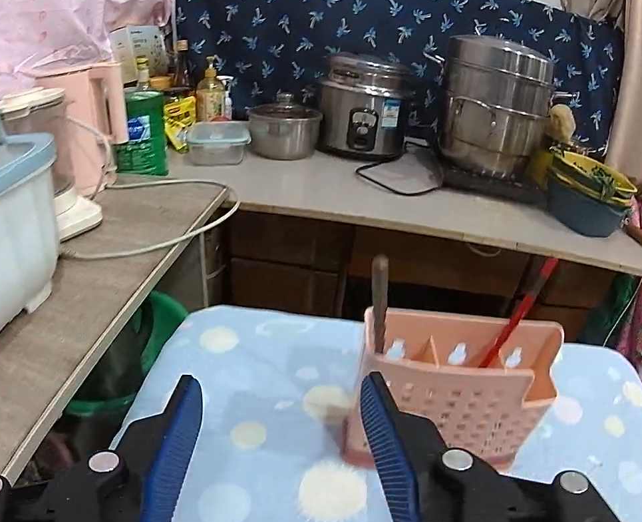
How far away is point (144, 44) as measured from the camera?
1.00 metres

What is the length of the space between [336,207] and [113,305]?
46.3cm

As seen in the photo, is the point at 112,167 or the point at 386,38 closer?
the point at 112,167

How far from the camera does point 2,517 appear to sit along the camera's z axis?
0.05 metres

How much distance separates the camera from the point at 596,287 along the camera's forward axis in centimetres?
88.1

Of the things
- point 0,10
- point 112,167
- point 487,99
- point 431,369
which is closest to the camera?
point 431,369

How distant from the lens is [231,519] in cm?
29.3

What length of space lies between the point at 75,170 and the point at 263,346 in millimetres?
445

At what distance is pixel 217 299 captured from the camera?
0.97m

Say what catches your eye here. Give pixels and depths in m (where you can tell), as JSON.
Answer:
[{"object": "red chopstick", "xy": [518, 319], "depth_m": 0.325}, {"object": "rice cooker", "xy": [362, 113], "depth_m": 0.945}, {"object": "pink perforated utensil holder", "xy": [462, 383], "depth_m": 0.286}, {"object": "blue dotted cloth", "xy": [252, 476], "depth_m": 0.334}, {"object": "grey side counter", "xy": [26, 376], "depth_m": 0.312}, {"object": "brown-handled utensil", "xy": [380, 299]}]

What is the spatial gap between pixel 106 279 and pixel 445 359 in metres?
0.41

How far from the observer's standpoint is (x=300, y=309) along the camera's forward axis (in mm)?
1013

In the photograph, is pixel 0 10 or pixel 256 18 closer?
pixel 0 10

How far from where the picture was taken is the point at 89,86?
22.80 inches

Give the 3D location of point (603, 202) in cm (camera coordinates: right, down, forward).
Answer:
(63.0, -13.2, 74.5)

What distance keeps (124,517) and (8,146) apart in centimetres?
50.5

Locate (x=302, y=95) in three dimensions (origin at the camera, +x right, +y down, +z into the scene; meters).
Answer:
(-0.051, -0.526, 1.230)

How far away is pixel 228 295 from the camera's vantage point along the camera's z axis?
101.7 centimetres
